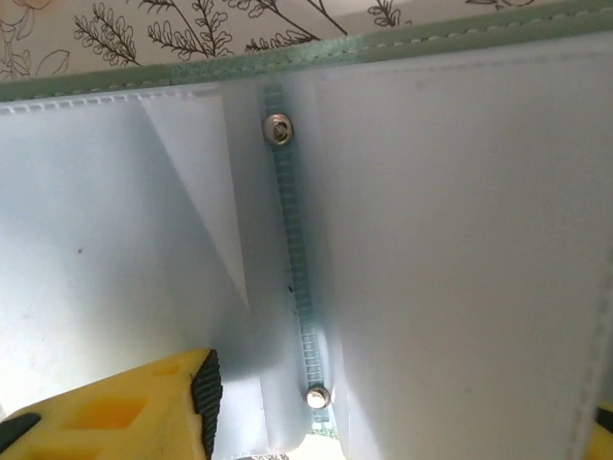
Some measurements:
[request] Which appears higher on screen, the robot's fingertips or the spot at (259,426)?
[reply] the robot's fingertips
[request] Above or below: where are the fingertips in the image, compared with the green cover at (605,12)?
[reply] below
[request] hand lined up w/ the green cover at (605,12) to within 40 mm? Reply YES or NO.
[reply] NO
